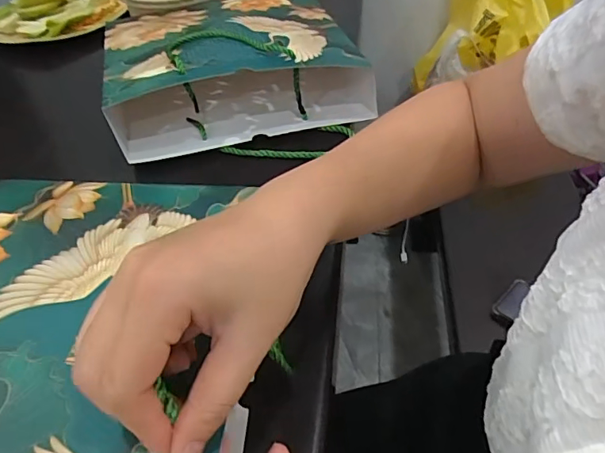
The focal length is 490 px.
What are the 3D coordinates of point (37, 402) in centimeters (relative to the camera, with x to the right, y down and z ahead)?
(-12.6, 8.3, 23.4)

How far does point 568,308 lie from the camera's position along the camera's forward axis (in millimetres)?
246

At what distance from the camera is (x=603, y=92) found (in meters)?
0.24

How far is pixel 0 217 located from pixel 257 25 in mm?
326

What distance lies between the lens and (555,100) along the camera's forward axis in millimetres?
275

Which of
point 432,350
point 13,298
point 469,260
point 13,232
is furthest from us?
point 432,350

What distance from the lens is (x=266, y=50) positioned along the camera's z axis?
0.46 m

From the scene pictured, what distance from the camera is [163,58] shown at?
0.47 meters

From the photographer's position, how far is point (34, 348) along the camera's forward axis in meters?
0.26

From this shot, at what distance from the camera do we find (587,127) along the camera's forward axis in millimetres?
259

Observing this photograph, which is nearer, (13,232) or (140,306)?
(140,306)

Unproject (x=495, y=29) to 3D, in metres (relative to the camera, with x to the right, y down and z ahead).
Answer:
(0.374, -0.382, 0.939)

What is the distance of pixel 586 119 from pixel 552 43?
2.10 inches

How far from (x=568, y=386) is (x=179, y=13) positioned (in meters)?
0.55

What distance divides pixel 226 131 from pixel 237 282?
317mm

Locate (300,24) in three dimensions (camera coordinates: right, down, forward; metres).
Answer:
(-0.002, -0.219, 0.522)

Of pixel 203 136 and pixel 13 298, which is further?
pixel 203 136

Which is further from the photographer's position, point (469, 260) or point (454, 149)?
point (469, 260)

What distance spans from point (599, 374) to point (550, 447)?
0.152ft

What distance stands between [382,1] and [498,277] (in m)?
0.67

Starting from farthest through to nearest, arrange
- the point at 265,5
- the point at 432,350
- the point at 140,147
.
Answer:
1. the point at 432,350
2. the point at 265,5
3. the point at 140,147

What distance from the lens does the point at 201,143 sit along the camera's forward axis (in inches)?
18.72

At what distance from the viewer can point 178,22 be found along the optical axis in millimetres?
548
